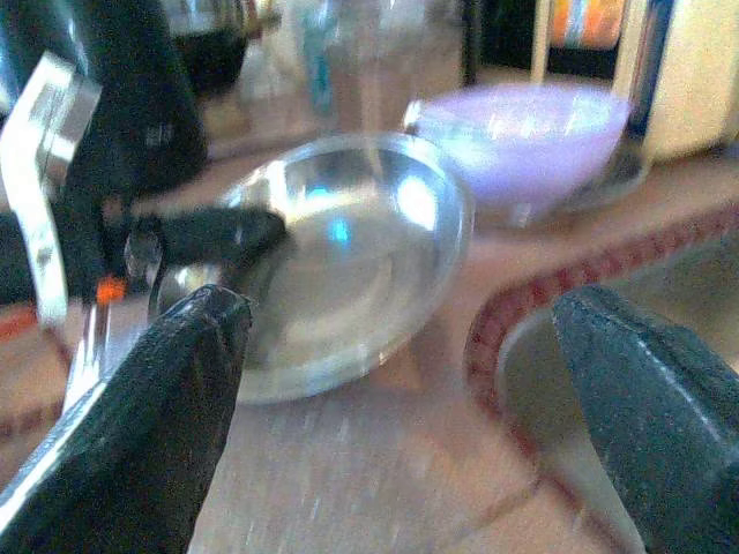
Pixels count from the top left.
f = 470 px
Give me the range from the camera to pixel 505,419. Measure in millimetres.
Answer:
196 mm
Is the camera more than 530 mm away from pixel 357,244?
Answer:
no
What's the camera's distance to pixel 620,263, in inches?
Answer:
11.2 in
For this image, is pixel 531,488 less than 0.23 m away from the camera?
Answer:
yes
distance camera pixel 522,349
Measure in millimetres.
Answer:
247 mm
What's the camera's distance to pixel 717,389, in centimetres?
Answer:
6.1 cm
